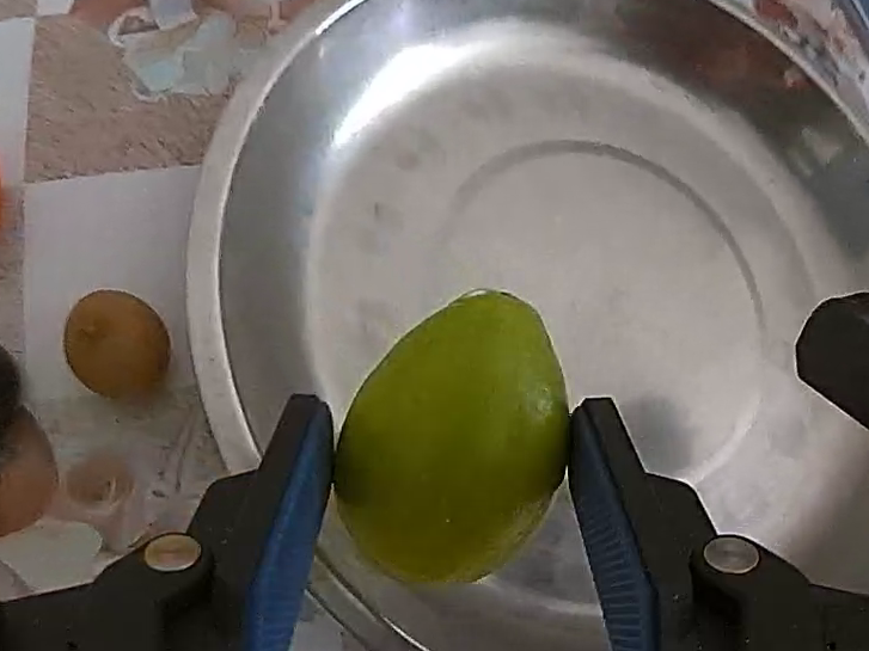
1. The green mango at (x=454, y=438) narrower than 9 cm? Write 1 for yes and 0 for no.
1
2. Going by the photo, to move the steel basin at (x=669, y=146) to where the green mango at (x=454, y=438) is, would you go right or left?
left
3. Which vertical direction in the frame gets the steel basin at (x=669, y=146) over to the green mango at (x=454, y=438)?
down
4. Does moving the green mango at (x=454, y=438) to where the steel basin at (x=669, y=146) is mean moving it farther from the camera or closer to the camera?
farther
